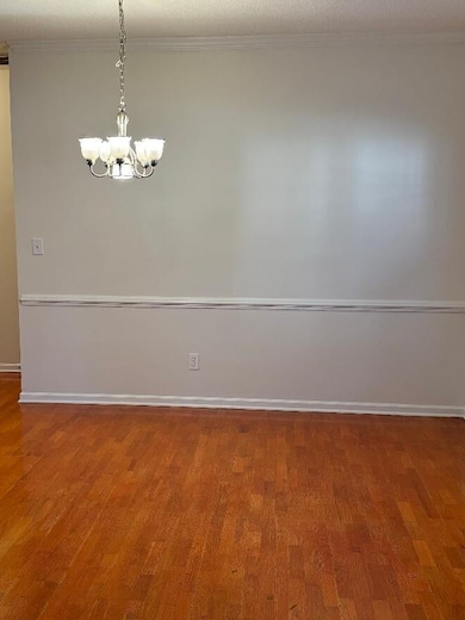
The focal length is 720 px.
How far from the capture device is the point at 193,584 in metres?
2.88

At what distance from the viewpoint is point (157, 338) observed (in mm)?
5444

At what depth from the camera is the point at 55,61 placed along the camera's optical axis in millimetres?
5215

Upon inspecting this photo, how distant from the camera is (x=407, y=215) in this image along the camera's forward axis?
5222mm

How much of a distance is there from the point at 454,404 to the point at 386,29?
106 inches

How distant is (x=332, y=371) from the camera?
5405 millimetres

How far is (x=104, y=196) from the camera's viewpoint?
209 inches

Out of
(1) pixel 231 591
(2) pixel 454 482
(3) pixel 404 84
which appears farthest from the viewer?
(3) pixel 404 84

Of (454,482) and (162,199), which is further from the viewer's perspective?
(162,199)

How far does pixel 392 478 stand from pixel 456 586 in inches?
47.4

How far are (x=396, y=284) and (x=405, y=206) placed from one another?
1.83ft

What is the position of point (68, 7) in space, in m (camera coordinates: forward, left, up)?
(4.24, 0.98, 1.81)

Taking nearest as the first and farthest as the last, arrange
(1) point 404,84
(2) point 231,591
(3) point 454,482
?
(2) point 231,591
(3) point 454,482
(1) point 404,84

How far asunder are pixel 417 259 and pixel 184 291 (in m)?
1.72

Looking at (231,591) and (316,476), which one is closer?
(231,591)

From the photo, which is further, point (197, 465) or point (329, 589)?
point (197, 465)

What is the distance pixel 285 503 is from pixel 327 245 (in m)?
2.19

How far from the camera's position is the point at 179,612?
268 centimetres

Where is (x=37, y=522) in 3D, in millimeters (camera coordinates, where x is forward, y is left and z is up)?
(3407, 947, -1034)

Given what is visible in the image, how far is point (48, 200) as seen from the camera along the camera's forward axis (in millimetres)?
5342

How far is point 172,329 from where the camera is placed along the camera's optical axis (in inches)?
214

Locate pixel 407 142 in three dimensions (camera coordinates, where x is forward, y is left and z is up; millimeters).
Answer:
(5163, -1226, 1181)

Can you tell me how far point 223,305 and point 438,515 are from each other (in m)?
2.32
